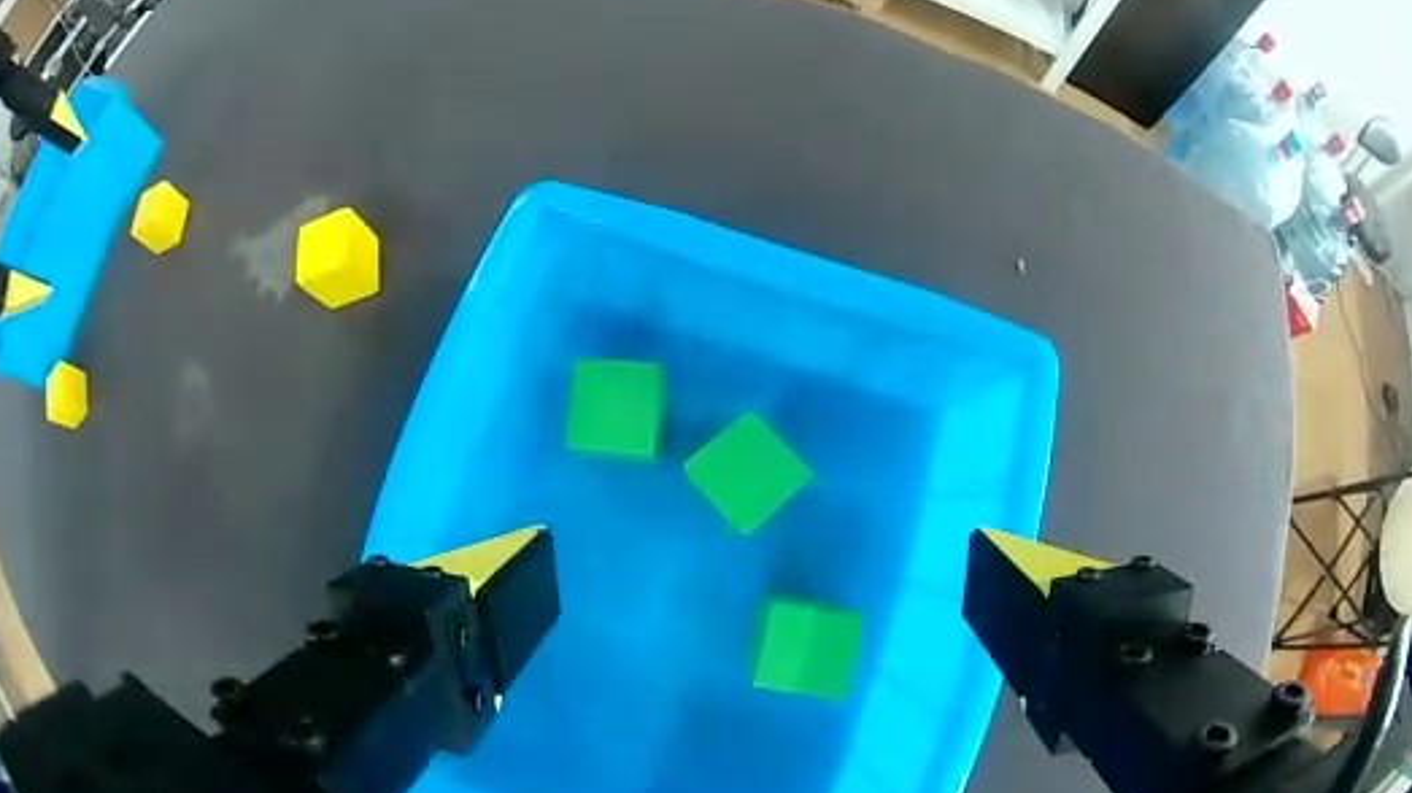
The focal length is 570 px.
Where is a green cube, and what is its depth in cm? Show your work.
Position in the image: (749, 470)
Edges: (716, 438), (779, 508)
Apparent size = √((779 − 716)² + (508 − 438)²) = 94 px
Actual size ≈ 2.8 cm
Depth = focal length × actual size / apparent size = 570 × 2.8 / 94 = 17.0 cm
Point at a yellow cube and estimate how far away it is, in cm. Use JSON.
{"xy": [336, 246], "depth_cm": 18.3}
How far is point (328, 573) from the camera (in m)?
0.166
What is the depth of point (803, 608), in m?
0.156
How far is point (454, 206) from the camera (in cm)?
22.6
